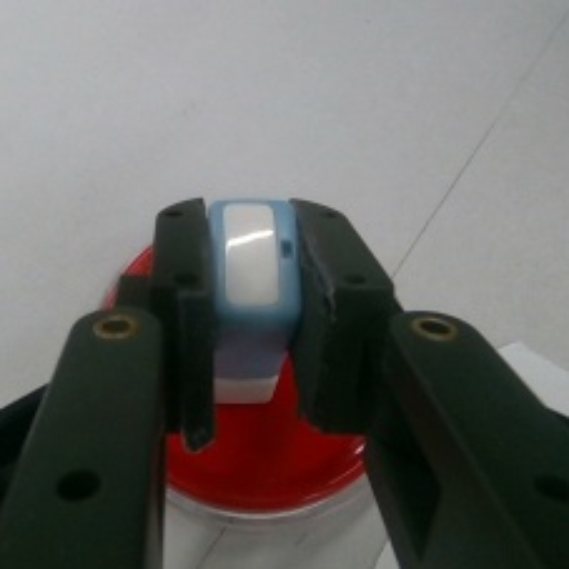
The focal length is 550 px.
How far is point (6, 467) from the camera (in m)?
0.070
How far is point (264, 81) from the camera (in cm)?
19.3
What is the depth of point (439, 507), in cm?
6.2
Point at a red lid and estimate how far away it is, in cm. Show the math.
Location: (271, 467)
Edge pixels: (229, 405), (295, 508)
Apparent span = √((295 − 229)² + (508 − 405)²) = 122 px
Actual span ≈ 2.6 cm
Distance from the camera = focal length × actual span ÷ apparent span = 550 × 2.6 ÷ 122 = 11.7 cm
